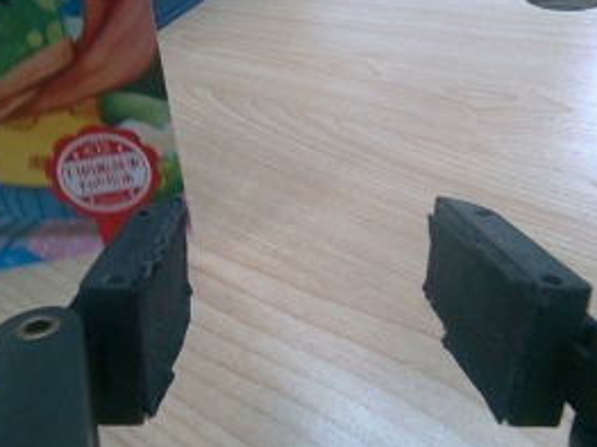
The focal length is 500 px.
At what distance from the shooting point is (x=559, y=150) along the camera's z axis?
0.740 feet

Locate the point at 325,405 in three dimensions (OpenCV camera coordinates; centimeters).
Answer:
(0.8, 5.7, 15.8)

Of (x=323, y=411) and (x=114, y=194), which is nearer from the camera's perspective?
(x=323, y=411)

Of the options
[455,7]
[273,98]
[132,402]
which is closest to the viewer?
[132,402]

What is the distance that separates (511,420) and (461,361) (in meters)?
0.014

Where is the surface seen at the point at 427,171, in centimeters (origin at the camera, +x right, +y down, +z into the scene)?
(5.8, -2.4, 22.6)

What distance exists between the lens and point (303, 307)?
0.183 meters

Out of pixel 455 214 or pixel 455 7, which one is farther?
pixel 455 7

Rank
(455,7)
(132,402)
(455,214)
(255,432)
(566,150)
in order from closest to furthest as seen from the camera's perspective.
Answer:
(132,402) → (455,214) → (255,432) → (566,150) → (455,7)

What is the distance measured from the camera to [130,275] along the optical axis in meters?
0.068

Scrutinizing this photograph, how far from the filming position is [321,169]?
0.769ft

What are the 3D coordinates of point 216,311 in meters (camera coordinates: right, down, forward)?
(-0.031, 0.033, 0.185)

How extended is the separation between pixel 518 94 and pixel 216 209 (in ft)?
0.544

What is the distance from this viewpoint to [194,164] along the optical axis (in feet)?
0.811

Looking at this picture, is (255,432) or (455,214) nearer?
(455,214)

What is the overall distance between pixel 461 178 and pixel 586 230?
5.1 centimetres

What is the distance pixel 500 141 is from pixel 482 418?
13.3 cm

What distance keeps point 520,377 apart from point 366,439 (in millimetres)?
88

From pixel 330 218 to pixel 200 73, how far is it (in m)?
0.158

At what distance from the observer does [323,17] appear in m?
0.348

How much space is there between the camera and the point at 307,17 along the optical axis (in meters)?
0.352

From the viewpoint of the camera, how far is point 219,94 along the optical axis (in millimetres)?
292

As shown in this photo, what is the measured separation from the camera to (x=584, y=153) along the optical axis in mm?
222
